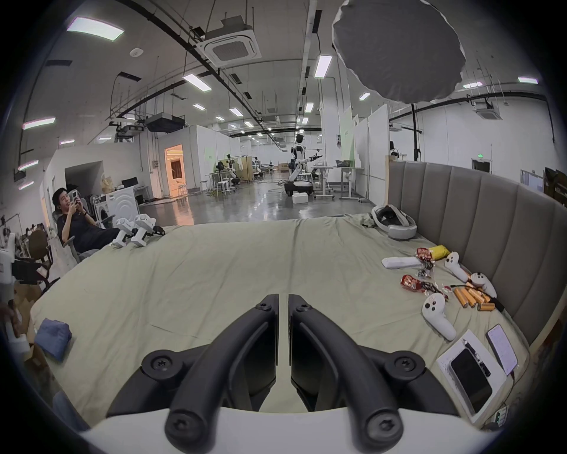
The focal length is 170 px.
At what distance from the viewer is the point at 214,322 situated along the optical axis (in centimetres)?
33.2

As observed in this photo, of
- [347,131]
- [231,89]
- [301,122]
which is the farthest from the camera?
[301,122]

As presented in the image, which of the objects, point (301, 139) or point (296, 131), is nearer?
point (301, 139)

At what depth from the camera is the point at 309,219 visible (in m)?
0.974

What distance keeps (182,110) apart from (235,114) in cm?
245.0

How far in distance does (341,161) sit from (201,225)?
3404mm

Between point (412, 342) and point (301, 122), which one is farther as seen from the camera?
point (301, 122)

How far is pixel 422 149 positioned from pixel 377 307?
7.220m

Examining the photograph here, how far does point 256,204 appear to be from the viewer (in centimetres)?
382.3

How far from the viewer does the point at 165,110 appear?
465.5cm

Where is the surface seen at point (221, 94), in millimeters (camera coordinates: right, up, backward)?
(-2553, 5478, -5208)

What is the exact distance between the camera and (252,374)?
0.201ft

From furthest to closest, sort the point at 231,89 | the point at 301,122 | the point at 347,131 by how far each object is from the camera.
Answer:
1. the point at 301,122
2. the point at 231,89
3. the point at 347,131

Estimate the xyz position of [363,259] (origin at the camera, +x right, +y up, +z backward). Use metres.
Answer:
(0.279, -0.114, -0.542)

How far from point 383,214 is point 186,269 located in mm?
959

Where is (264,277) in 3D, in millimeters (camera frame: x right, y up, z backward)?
(-58, -155, -498)

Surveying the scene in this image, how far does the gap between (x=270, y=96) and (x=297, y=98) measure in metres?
1.192

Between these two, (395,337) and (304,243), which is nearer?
(395,337)

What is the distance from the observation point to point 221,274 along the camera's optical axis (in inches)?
20.33

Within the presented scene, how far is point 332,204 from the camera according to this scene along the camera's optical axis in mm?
3289

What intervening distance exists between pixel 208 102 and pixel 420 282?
27.520 feet

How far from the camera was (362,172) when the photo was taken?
3.451 metres

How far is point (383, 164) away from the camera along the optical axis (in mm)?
2325
